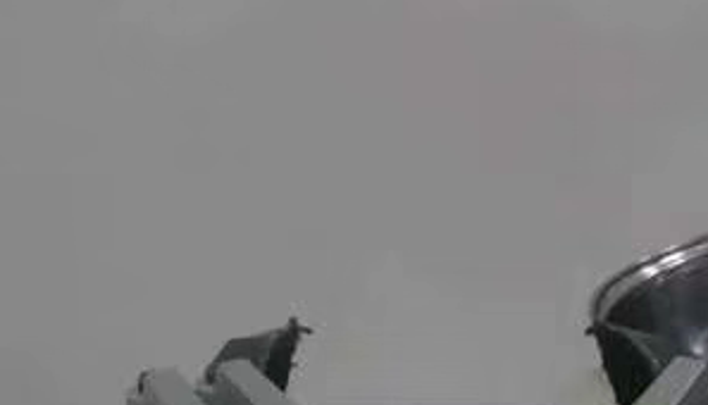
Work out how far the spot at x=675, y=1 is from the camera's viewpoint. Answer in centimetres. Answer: 64.5
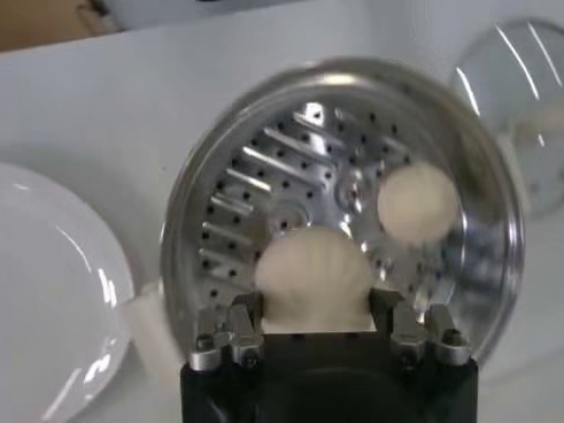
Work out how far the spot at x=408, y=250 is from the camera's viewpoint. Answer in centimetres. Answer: 37.1
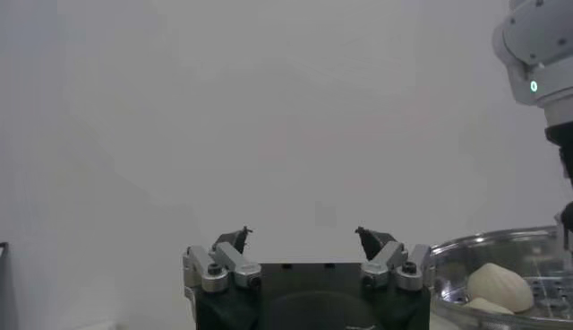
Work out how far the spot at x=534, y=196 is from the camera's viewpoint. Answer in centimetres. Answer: 62.3
